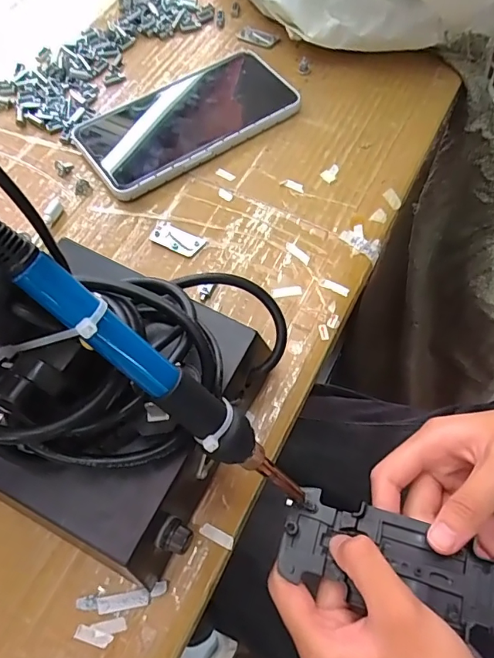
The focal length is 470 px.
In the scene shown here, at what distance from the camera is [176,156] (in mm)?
339

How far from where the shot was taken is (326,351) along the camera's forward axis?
293 millimetres

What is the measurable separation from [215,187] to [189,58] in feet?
0.476

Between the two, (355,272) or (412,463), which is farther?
(355,272)

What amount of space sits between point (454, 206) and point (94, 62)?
1.257ft

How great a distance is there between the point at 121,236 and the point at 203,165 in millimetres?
83

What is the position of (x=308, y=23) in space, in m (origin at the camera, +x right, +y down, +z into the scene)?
(0.049, -0.246, 0.375)

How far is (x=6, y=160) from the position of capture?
35.1 cm

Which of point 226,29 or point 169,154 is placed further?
point 226,29

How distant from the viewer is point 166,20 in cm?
41.2

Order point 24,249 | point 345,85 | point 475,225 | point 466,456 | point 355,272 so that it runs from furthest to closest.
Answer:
point 475,225 > point 345,85 > point 355,272 > point 466,456 > point 24,249

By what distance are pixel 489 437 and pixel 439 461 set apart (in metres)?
0.029

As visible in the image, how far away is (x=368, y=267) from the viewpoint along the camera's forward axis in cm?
31.8

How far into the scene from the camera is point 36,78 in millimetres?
381

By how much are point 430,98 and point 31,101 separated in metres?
0.322

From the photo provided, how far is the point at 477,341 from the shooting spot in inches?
24.90

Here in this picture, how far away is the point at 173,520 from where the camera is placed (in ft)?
0.718

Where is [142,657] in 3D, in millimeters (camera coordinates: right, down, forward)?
(-49, 155, 220)

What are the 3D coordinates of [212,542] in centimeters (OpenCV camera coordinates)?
(-1.8, 11.1, 24.3)

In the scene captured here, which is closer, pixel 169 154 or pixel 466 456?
pixel 466 456

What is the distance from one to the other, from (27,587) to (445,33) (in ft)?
1.559

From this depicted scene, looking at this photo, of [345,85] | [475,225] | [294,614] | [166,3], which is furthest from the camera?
[475,225]

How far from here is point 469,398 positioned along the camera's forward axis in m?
0.750
